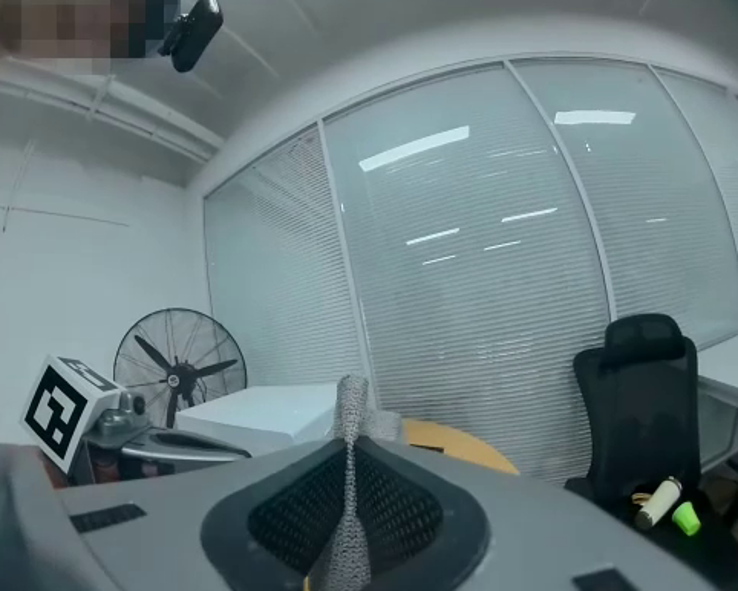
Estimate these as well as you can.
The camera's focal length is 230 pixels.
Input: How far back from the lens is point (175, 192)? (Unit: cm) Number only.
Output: 148.8
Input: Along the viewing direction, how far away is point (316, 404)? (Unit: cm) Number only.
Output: 44.3
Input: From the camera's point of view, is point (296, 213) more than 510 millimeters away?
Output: Yes.
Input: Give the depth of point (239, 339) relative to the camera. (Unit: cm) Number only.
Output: 131.9
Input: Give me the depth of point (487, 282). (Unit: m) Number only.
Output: 0.895
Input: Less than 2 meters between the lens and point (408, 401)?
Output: Yes.
